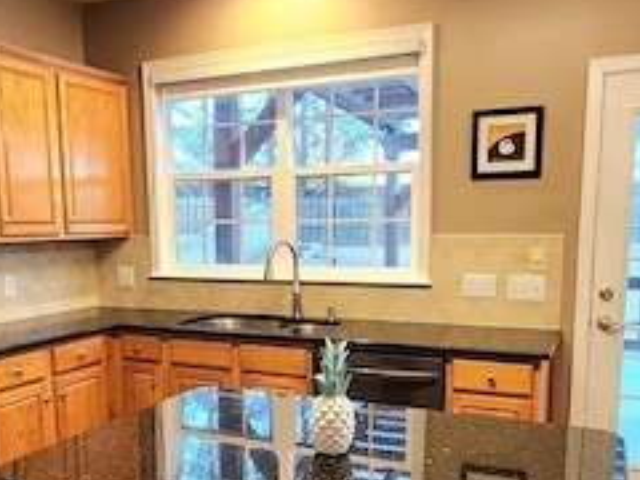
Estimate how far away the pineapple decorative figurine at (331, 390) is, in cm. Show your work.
Opposite edges: (332, 338), (331, 456)
Actual span ≈ 26.4 cm
Apparent span = √((332 − 331)² + (456 − 338)²) = 118 px
Focal length ≈ 720 px
Depth = focal length × actual span ÷ apparent span = 720 × 26.4 ÷ 118 = 161.1 cm
